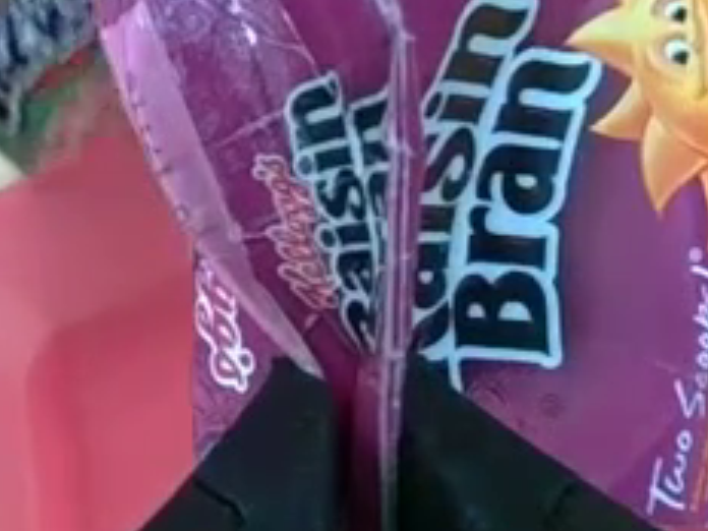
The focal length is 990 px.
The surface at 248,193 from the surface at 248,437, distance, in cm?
2.7 cm

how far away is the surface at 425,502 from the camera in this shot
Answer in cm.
8.0 cm

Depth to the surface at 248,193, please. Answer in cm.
9.9 cm

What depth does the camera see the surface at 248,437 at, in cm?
8.3 cm

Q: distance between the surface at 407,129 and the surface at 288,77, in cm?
1.3 cm

